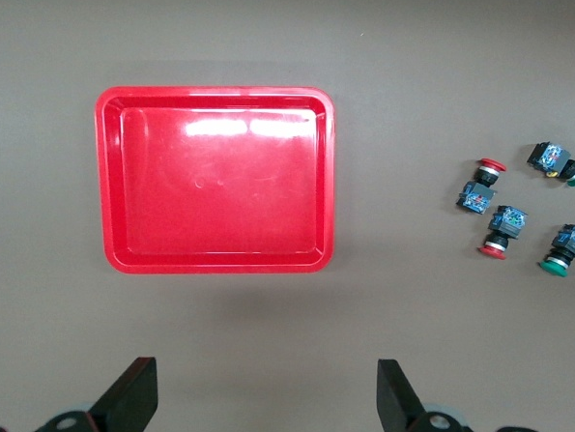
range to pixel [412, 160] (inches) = 22
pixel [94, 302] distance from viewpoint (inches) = 23
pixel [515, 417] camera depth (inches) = 24
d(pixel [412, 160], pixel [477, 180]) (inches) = 4
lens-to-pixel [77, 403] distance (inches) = 23
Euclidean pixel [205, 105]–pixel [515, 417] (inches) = 28
